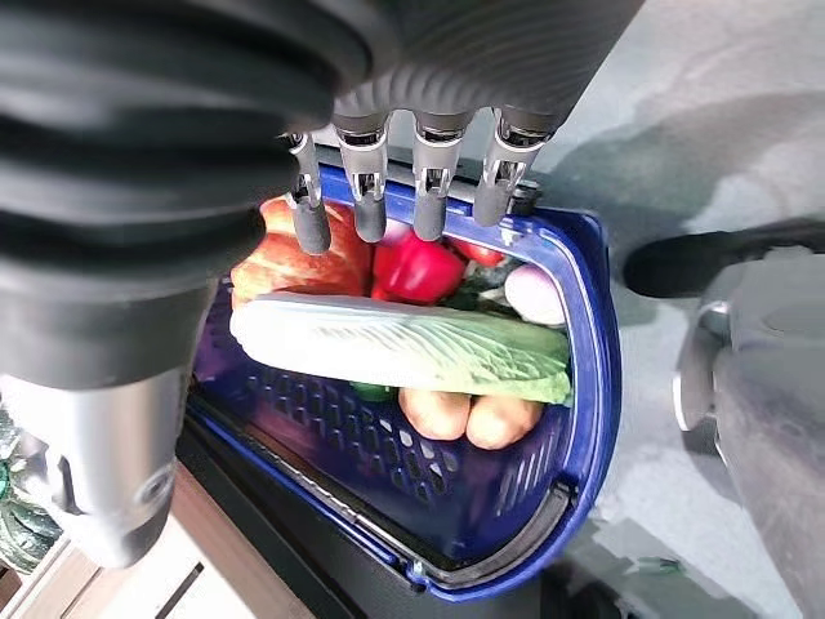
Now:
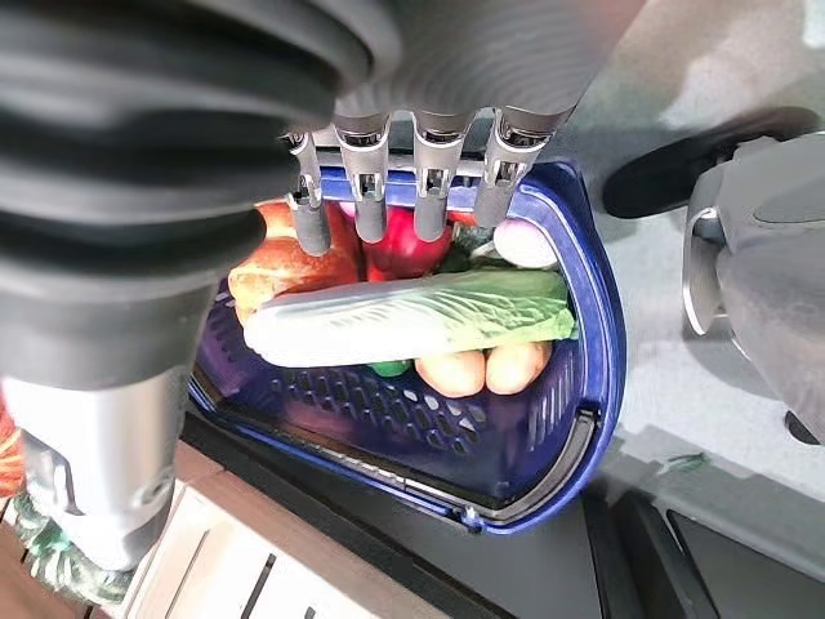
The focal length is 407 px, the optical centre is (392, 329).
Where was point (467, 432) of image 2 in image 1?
[434, 478]
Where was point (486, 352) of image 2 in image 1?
[473, 399]
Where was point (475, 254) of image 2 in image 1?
[483, 297]
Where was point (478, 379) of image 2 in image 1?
[459, 426]
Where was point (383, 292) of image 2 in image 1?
[380, 311]
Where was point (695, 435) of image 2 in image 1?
[674, 539]
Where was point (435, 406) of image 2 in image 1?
[408, 443]
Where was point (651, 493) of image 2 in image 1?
[616, 591]
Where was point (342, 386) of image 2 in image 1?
[319, 399]
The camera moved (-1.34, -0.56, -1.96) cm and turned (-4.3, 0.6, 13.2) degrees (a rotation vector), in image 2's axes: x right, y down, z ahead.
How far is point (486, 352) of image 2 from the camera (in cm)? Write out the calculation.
Same point in image 1: (473, 399)
Lens distortion: small
With the camera's turn undone = (473, 399) rotated by (4.3, -0.6, -13.2) degrees = (478, 348)
Disparity in x = 478 - 486 = -8 px, too small to triangulate
Depth by eye ≈ 49.7 cm
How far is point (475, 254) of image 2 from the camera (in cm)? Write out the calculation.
Same point in image 1: (483, 297)
Lens distortion: small
With the camera's turn undone = (483, 297) rotated by (4.3, -0.6, -13.2) degrees = (466, 247)
Disparity in x = 466 - 475 = -9 px, too small to triangulate
Depth by eye ≈ 47.0 cm
